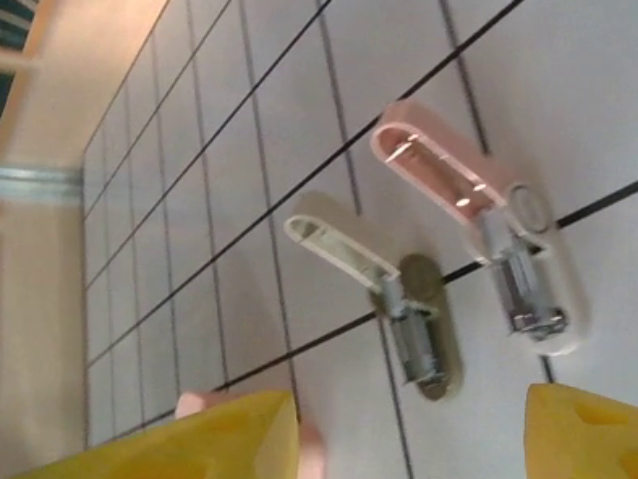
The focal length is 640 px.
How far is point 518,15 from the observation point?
0.265 meters

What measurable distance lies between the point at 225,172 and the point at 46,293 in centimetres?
52.6

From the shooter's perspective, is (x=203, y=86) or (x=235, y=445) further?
(x=203, y=86)

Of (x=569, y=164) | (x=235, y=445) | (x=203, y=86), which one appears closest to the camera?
(x=235, y=445)

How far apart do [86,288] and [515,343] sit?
0.726 m

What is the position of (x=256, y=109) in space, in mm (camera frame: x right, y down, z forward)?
(-46, -97, 480)

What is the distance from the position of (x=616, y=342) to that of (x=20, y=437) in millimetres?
823

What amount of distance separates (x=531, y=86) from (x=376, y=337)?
0.157 metres

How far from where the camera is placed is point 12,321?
90.4 centimetres

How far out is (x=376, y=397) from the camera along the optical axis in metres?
0.344

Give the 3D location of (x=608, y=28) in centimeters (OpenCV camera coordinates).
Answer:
(11.0, -8.0, 22.7)

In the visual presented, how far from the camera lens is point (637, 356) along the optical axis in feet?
0.709

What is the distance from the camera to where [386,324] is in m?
0.339

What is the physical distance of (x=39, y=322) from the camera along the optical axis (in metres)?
0.919

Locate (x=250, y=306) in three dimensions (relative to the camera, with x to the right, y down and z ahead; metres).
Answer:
(-0.048, 0.048, 0.475)

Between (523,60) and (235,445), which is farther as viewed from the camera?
(523,60)

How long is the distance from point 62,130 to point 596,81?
79.0 centimetres

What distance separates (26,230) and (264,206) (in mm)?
616

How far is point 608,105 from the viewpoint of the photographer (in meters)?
0.227

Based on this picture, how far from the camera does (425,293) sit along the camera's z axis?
29.2 cm

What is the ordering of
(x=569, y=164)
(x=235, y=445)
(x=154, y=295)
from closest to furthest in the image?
(x=235, y=445)
(x=569, y=164)
(x=154, y=295)

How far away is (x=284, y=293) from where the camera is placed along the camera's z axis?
1.423 ft

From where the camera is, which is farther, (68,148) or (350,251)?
(68,148)
